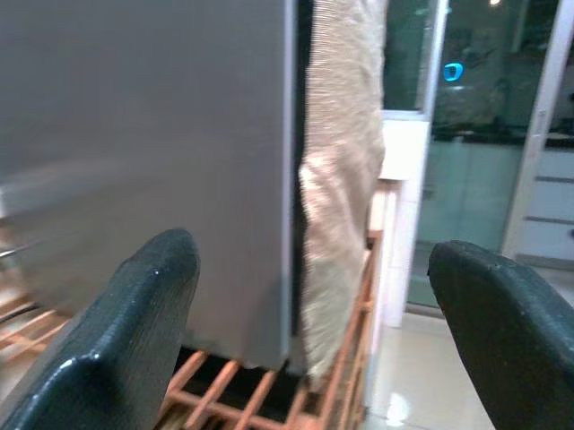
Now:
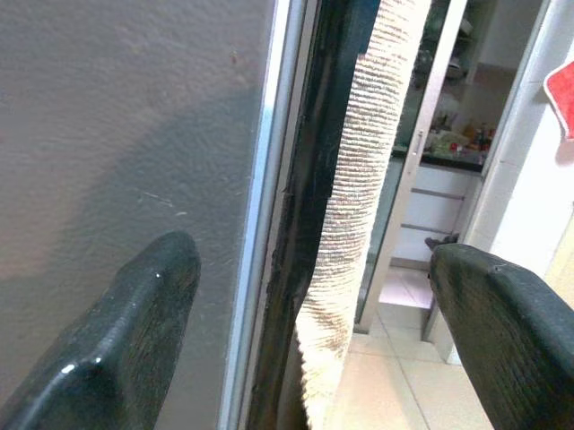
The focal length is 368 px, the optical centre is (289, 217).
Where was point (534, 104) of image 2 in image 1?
out of view
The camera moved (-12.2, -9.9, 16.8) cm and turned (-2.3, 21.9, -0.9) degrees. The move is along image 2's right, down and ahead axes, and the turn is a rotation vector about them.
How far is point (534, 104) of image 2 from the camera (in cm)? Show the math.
Match in image 1: out of view, so can't triangulate
Depth: about 120.9 cm
